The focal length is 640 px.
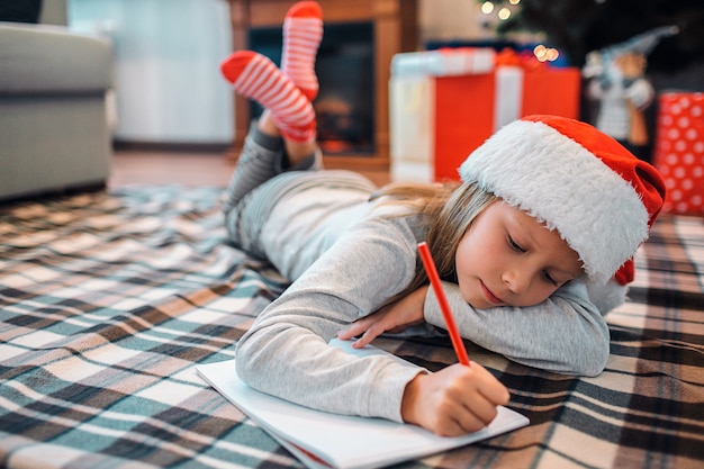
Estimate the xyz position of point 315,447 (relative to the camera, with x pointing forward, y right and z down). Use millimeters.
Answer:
(511, -29, 171)

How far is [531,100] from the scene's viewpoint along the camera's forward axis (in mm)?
1867

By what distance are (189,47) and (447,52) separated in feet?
5.62

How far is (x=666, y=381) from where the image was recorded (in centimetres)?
69

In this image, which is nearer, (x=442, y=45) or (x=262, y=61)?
(x=262, y=61)

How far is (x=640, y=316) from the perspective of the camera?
0.90 meters

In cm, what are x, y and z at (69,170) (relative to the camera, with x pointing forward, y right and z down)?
(174, -77, -18)

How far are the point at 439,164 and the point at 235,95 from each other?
4.03 ft

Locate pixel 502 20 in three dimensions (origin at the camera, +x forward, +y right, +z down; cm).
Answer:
(209, 49, -70)

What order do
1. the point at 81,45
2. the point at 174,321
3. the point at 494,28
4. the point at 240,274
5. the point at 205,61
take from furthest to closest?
1. the point at 205,61
2. the point at 494,28
3. the point at 81,45
4. the point at 240,274
5. the point at 174,321

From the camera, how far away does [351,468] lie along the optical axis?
0.48 meters

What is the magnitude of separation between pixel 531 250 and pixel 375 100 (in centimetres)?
203

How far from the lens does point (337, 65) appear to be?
8.93 ft

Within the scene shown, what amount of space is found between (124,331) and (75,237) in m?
0.59

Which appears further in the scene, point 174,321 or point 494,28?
point 494,28

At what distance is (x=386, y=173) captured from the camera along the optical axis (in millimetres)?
2434

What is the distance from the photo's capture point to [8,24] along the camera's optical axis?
1.56 metres

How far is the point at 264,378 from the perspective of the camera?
23.5 inches

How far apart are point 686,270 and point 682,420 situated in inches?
21.9

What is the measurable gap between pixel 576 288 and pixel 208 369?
1.40ft

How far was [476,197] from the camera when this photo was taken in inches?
27.7

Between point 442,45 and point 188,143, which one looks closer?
point 442,45

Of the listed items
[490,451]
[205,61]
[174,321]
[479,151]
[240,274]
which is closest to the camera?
[490,451]
